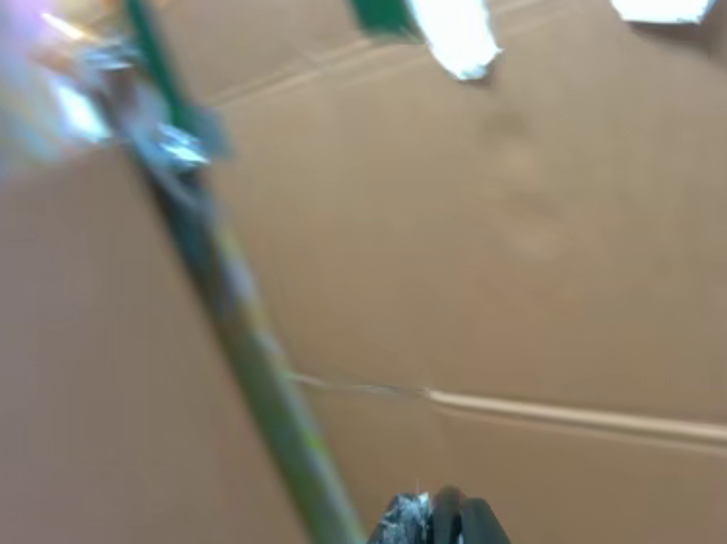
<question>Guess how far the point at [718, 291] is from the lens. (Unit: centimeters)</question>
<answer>about 35 centimeters</answer>
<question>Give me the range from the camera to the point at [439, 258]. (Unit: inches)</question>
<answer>about 19 inches</answer>
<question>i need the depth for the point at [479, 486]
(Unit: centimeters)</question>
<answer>about 59 centimeters</answer>
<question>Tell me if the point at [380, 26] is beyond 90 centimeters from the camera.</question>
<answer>no</answer>
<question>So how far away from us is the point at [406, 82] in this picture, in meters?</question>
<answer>about 0.44 meters</answer>
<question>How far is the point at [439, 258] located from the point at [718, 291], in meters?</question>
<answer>about 0.21 meters</answer>
